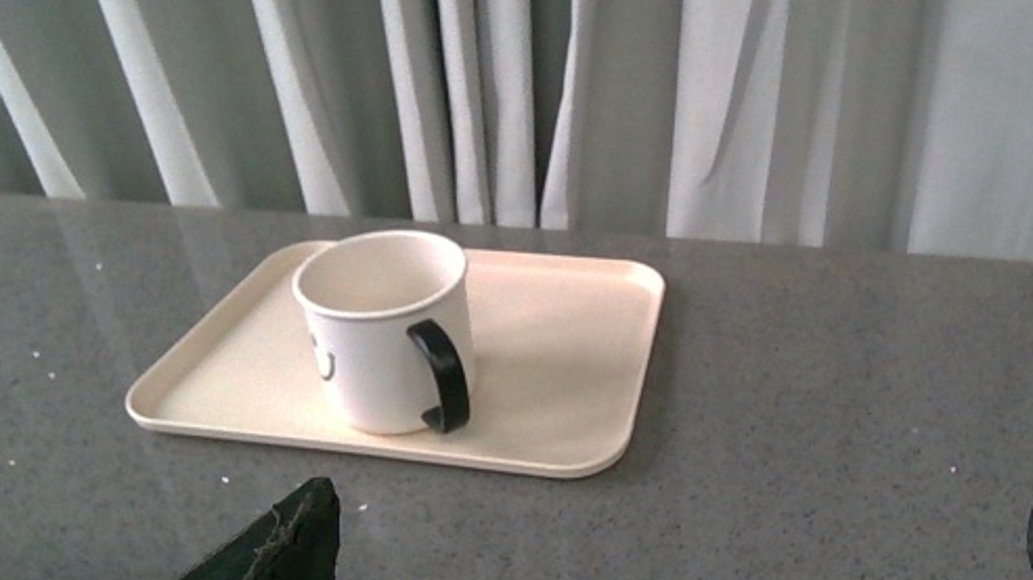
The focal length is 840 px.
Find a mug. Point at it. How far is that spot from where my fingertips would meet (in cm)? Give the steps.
Where the fingertips would meet: at (682, 507), depth ≈ 10.0 cm
Mug: at (386, 283), depth ≈ 51.1 cm
Forward = object depth − fingertip depth = 51.1 − 10.0 = 41.1 cm
Right of the fingertips ≈ -14.9 cm
Down from the fingertips ≈ -4.5 cm
Total distance = √(forward² + right² + down²) = √(41.1² + (-14.9)² + (-4.5)²) = 43.9 cm
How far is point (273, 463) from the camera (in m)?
0.463
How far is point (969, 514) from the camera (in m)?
0.423
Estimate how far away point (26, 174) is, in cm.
80.3
